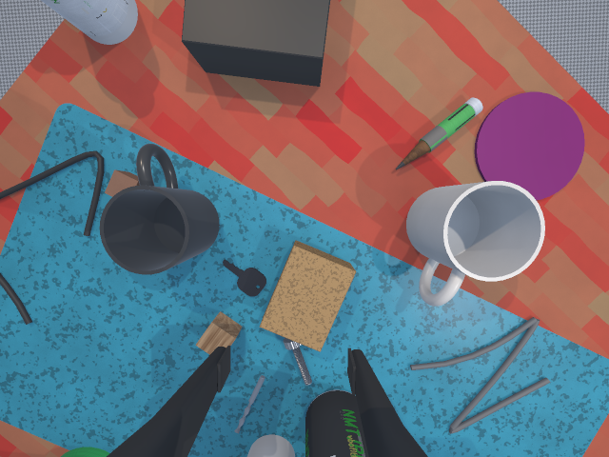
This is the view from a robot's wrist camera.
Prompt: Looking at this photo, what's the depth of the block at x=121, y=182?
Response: 26.9 centimeters

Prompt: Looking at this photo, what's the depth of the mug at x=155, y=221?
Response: 29.2 centimeters

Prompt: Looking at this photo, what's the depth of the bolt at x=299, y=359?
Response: 29.5 centimeters

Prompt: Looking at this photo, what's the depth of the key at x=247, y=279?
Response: 29.7 centimeters

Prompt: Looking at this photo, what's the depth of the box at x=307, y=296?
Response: 26.2 centimeters

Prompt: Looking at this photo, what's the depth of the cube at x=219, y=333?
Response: 27.7 centimeters

